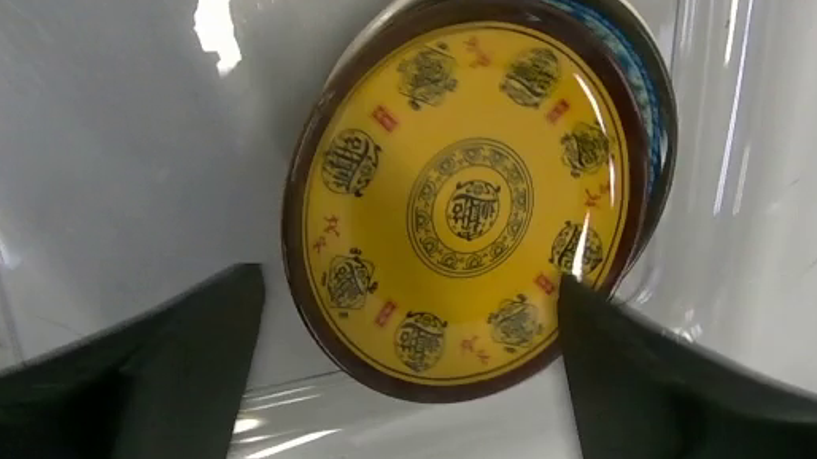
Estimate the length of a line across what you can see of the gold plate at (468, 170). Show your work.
Actual size ≈ 14.4 cm
Edge pixels: (329, 354), (591, 38)
Size in pixels = √((591 - 329)² + (354 - 38)²) = 410 px
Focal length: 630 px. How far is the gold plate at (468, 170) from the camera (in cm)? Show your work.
Depth = focal length · actual size / size in pixels = 630 · 14.4 / 410 = 22.1 cm
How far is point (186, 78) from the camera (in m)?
0.217
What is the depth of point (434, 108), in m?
0.207
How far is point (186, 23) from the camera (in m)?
0.212
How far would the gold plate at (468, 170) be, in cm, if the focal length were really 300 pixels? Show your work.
Depth = focal length · actual size / size in pixels = 300 · 14.4 / 410 = 10.5 cm
